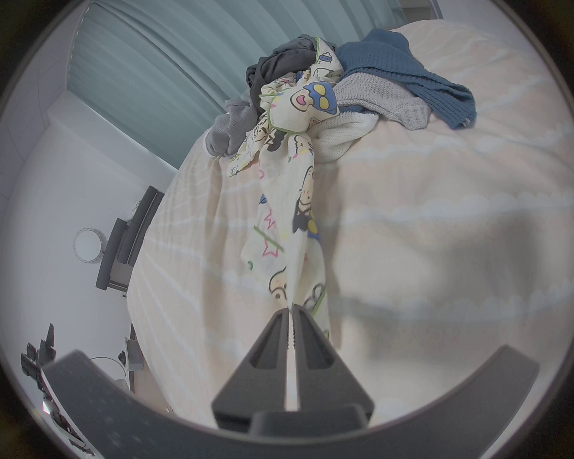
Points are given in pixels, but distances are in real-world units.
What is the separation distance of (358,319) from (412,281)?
46 millimetres

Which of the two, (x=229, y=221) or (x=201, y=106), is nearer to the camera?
(x=229, y=221)

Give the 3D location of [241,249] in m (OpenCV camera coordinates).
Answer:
(-0.058, 0.026, 0.192)

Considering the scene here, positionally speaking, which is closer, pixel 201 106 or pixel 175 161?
pixel 201 106

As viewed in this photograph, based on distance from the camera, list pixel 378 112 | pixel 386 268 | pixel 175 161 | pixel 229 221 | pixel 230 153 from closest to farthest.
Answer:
pixel 386 268 → pixel 378 112 → pixel 229 221 → pixel 230 153 → pixel 175 161

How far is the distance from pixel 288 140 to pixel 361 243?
11.6 cm

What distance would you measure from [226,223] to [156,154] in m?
2.730

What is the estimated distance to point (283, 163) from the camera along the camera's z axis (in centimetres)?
14.5

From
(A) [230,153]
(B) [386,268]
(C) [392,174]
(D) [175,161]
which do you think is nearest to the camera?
(B) [386,268]

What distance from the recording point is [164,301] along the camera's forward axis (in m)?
0.275

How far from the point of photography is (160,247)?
0.434 m

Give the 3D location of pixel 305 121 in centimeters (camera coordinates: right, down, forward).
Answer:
(1.9, -10.6, 13.2)

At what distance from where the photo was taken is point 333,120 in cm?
14.9

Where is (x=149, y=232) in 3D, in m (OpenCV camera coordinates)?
(-0.854, 0.019, 0.759)

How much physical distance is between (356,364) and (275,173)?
0.578 ft

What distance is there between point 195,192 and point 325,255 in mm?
442

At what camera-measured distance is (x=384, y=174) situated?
0.126 metres

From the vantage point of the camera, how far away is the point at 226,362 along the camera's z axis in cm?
12.8

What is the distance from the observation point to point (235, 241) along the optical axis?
0.204 meters

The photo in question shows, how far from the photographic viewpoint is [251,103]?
0.928 feet

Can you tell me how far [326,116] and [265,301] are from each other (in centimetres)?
20.0

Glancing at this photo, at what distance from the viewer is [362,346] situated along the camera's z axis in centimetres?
8.4
